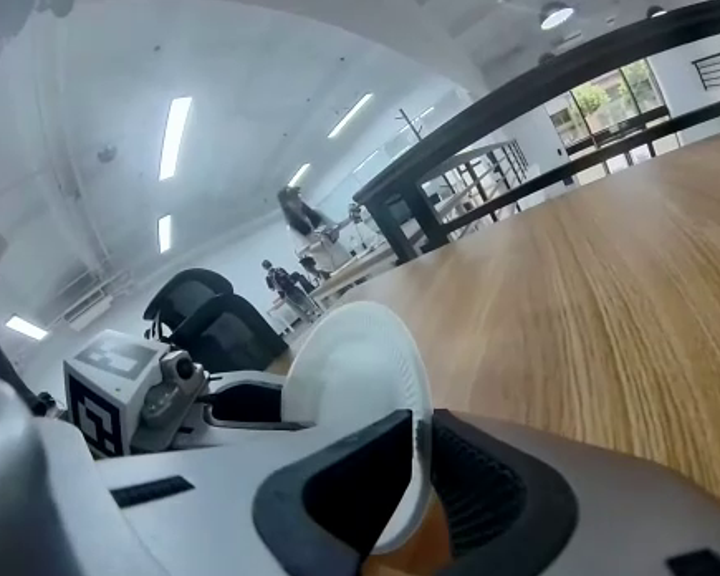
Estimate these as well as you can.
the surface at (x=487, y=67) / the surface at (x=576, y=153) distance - 3.57 m.
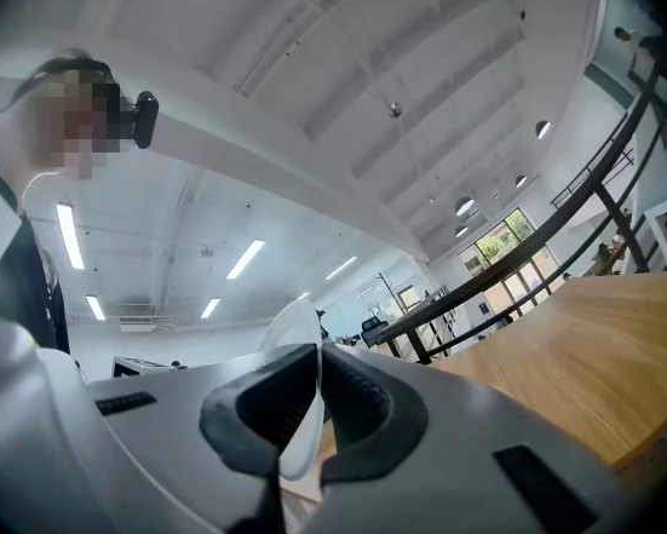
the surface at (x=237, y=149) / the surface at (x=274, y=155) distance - 0.34 m.
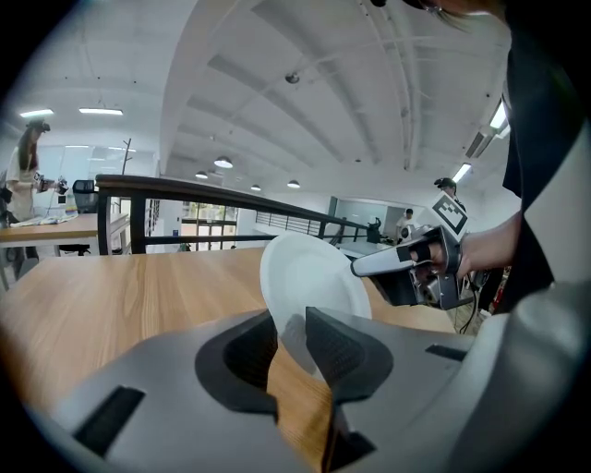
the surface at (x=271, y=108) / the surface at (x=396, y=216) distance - 6.38 m.
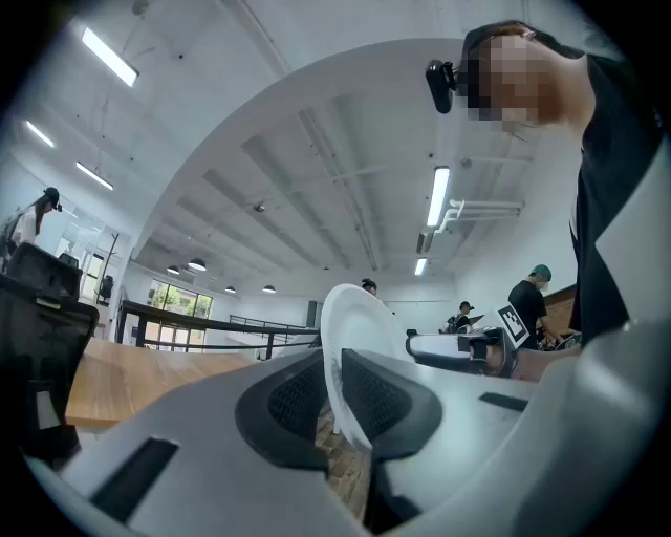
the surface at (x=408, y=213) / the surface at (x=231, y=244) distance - 5.95 m.
